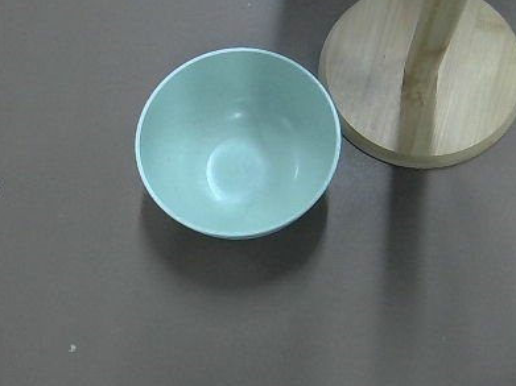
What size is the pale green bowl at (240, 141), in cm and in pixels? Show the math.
Actual size: about 13.1 cm
Opposite edges: (167, 213), (308, 72)
Apparent size = sqrt((308 - 167)^2 + (213 - 72)^2) = 199 px
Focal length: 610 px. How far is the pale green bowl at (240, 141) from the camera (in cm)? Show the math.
Depth = focal length * actual size / apparent size = 610 * 13.1 / 199 = 40.2 cm
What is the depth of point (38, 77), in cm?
48.1
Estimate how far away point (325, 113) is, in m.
0.399
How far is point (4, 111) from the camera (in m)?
0.475
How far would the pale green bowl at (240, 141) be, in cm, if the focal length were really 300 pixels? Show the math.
Depth = focal length * actual size / apparent size = 300 * 13.1 / 199 = 19.7 cm
